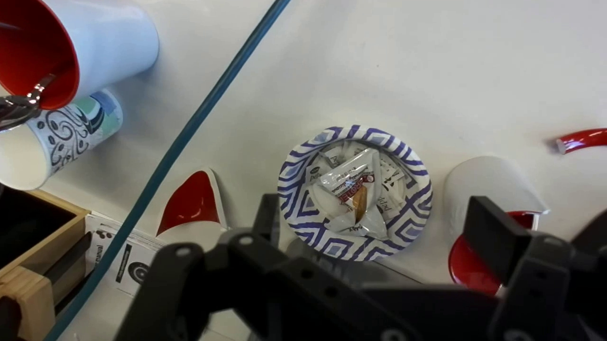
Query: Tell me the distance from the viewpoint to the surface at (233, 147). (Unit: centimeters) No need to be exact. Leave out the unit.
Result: 38
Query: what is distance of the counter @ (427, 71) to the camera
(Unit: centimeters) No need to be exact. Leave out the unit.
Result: 30
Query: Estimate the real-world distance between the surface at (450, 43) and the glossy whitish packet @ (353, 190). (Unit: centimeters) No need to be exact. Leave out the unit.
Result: 16
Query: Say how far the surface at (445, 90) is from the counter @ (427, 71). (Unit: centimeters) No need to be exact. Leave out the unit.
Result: 2
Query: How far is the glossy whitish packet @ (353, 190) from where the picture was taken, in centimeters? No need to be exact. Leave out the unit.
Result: 34
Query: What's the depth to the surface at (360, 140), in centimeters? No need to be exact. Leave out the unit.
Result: 33
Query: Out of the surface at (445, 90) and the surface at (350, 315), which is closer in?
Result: surface at (350, 315)
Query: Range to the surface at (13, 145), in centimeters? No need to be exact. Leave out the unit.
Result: 29
